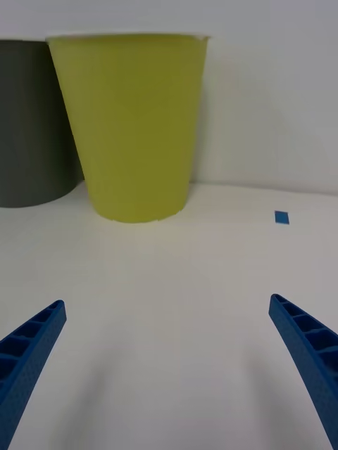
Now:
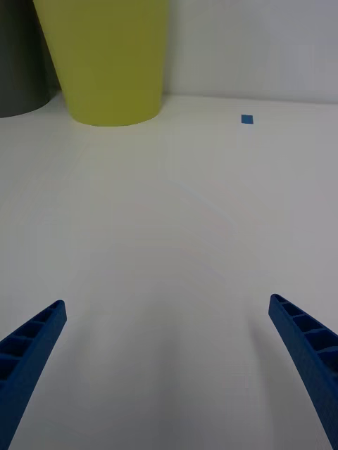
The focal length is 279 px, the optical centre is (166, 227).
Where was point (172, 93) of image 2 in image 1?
[200, 181]
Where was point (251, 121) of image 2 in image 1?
[287, 220]
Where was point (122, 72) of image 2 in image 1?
[148, 172]
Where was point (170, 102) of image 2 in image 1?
[198, 192]
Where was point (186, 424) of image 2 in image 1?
out of view
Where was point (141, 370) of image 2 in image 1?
out of view
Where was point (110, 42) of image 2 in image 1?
[137, 145]
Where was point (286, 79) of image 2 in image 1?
[325, 173]
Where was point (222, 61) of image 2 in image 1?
[254, 153]
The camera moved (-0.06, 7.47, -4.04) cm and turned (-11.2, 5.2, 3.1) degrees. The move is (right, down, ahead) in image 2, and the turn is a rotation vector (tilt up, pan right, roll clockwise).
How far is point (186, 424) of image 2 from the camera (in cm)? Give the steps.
Match in image 1: out of view, so can't triangulate
Estimated depth ≈ 14.3 cm
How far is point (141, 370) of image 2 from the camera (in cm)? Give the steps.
Match in image 1: out of view, so can't triangulate
Estimated depth ≈ 16.3 cm
